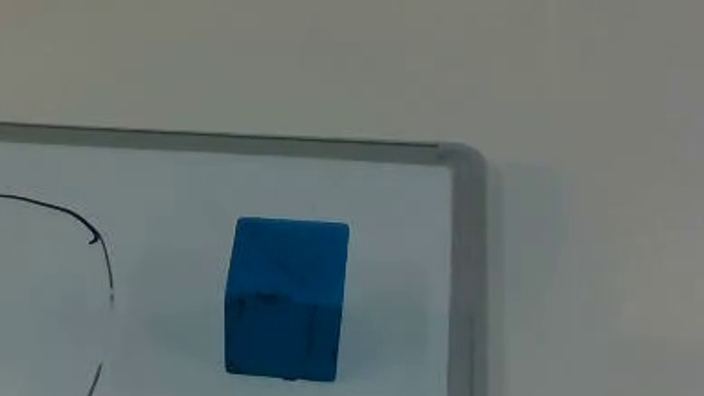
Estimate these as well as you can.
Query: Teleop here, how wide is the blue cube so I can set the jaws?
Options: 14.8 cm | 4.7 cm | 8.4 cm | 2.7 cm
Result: 4.7 cm
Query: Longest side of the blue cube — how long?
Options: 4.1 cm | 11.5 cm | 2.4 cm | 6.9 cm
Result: 6.9 cm
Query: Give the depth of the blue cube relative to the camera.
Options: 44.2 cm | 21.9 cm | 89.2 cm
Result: 44.2 cm
